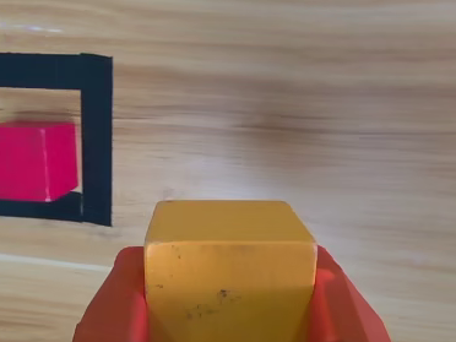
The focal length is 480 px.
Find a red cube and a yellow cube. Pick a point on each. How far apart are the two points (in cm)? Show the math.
Red cube: at (28, 159), depth: about 26.1 cm
Yellow cube: at (231, 267), depth: about 11.5 cm
Difference across the image: about 11.3 cm
Depth difference = 26.1 - 11.5 = 14.6 cm
Straight-line distance = sqrt(difference across the image^2 + depth difference^2) = sqrt(11.3^2 + 14.6^2) = 18.5 cm
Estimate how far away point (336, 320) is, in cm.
10.4
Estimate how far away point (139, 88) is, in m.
0.279
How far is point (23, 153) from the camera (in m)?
0.260
